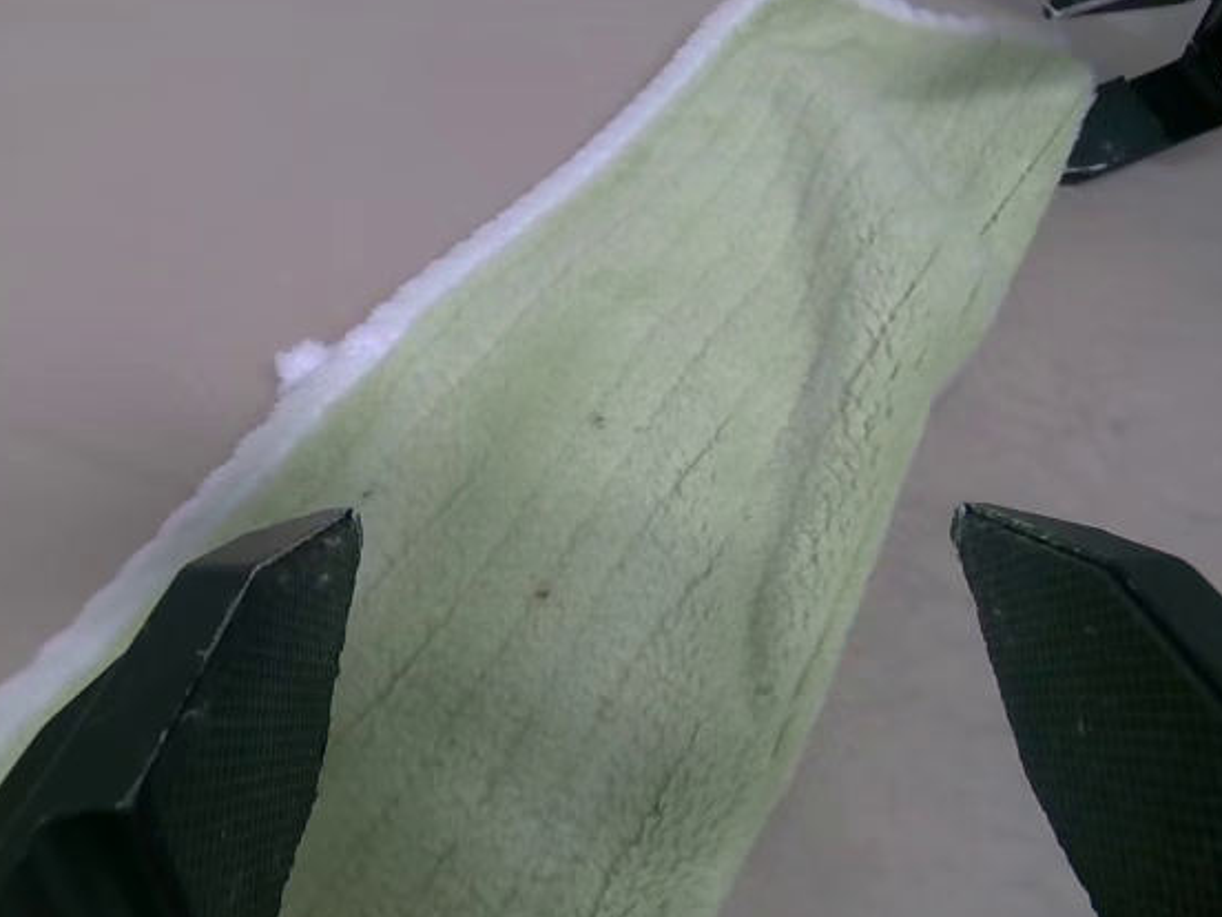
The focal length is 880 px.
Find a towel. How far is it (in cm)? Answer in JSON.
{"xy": [623, 435], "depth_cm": 17.3}
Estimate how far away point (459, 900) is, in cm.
12.1
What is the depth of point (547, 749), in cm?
13.6
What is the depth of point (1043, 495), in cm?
18.9
